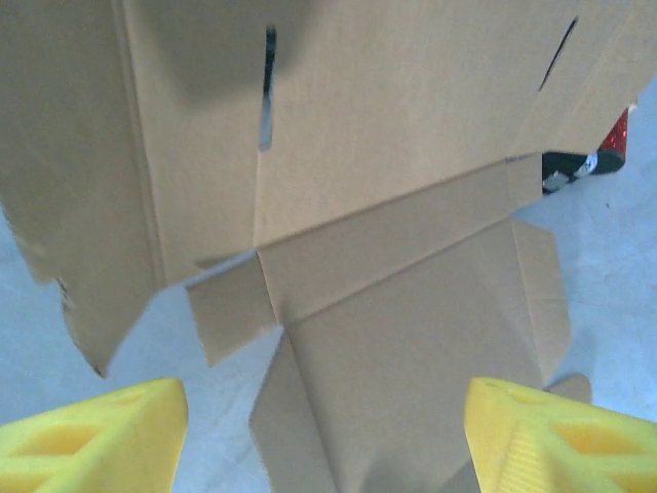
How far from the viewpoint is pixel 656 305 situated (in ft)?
1.161

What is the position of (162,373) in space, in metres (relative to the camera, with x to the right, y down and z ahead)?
(-0.103, 0.081, 0.259)

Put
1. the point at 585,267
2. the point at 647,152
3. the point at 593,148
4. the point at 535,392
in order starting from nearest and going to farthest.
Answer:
the point at 535,392
the point at 593,148
the point at 585,267
the point at 647,152

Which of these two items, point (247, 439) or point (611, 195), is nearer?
point (247, 439)

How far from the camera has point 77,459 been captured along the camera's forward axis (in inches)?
2.37

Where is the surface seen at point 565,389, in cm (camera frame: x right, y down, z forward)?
(18.8, 11.0, 31.0)

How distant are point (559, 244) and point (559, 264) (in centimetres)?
1.9

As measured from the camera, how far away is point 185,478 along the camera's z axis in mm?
243

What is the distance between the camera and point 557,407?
0.244 feet

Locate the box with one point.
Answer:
(390, 205)

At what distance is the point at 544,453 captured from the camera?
62 mm

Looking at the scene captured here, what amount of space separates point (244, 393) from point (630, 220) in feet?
1.255

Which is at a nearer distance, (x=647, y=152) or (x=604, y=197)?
(x=604, y=197)

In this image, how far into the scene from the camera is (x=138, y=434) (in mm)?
71

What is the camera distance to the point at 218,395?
26.1 centimetres

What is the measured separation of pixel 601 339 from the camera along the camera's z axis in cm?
33.2

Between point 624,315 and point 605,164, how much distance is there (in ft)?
0.448

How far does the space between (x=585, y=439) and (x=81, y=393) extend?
0.268m
